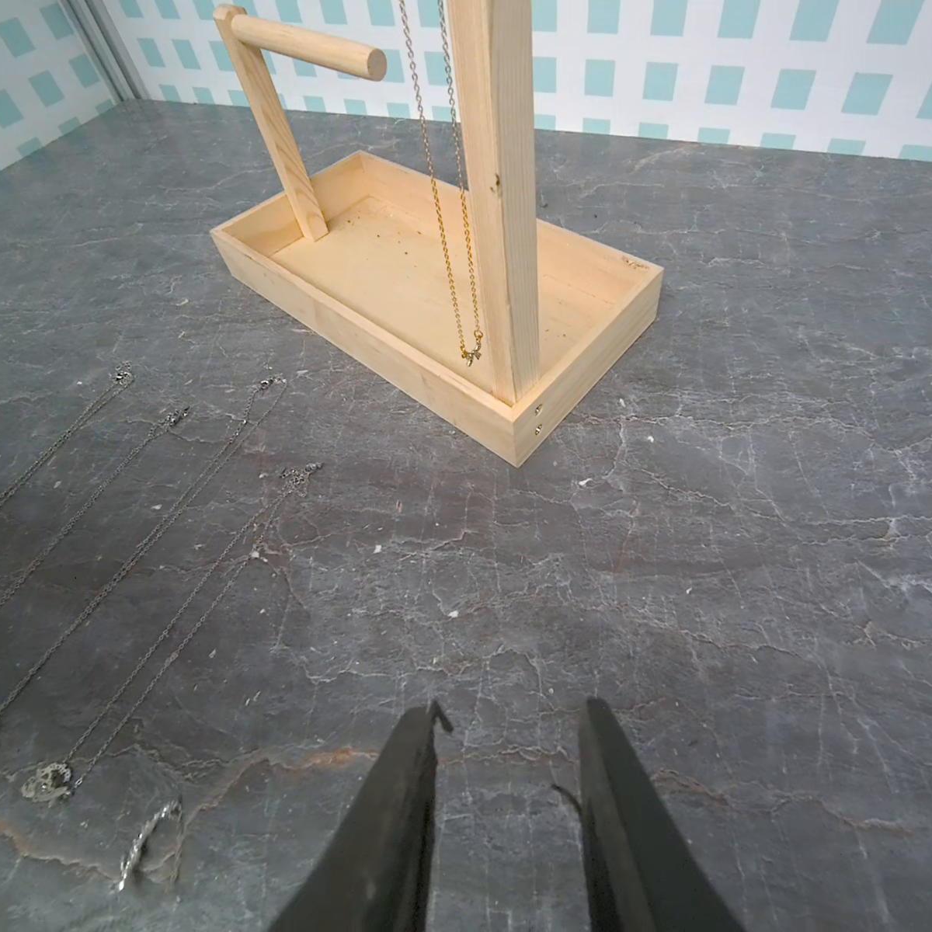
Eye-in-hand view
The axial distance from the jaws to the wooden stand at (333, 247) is 40.3cm.
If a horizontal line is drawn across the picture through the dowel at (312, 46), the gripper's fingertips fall below it.
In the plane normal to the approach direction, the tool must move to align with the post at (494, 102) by 0.6cm to the left and 10.8cm up.
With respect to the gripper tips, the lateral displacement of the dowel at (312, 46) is 11.6cm to the left.
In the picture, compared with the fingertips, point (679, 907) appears lower.
